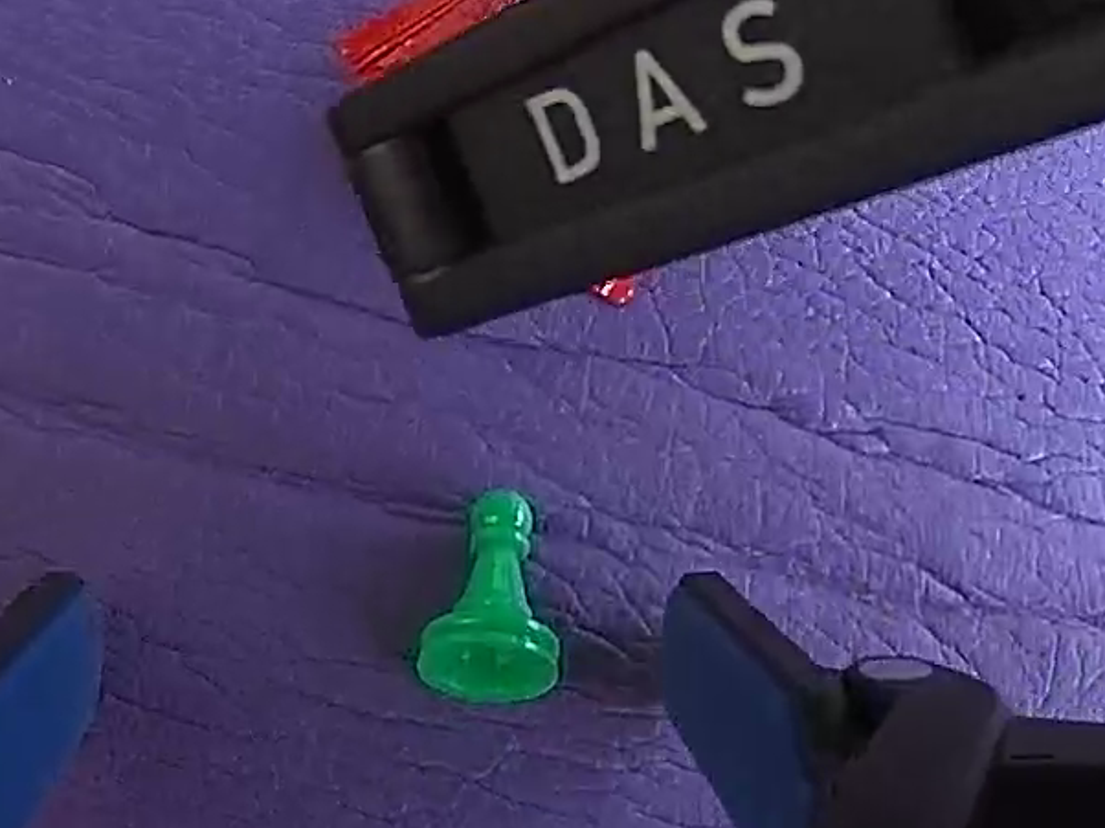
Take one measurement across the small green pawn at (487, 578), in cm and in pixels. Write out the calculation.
Actual size ≈ 2.6 cm
Edges: (487, 492), (487, 704)
Size in pixels = 704 − 492 = 212 px
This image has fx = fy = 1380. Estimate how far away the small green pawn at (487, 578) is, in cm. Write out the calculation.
Distance = focal length × actual size ÷ size in pixels = 1380 × 2.6 ÷ 212 = 16.9 cm
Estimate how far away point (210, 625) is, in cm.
16.6
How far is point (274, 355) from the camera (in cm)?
18.8
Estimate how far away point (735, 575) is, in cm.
17.2
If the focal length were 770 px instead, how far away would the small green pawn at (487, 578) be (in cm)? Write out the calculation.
Distance = focal length × actual size ÷ size in pixels = 770 × 2.6 ÷ 212 = 9.4 cm
